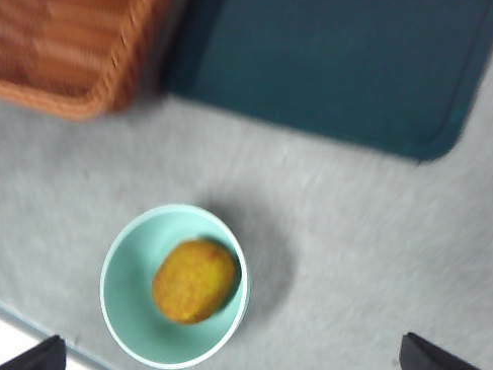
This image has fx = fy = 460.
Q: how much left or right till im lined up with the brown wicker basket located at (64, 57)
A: 6.8 in to the left
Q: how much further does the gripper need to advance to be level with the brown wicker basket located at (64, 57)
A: around 15.7 in
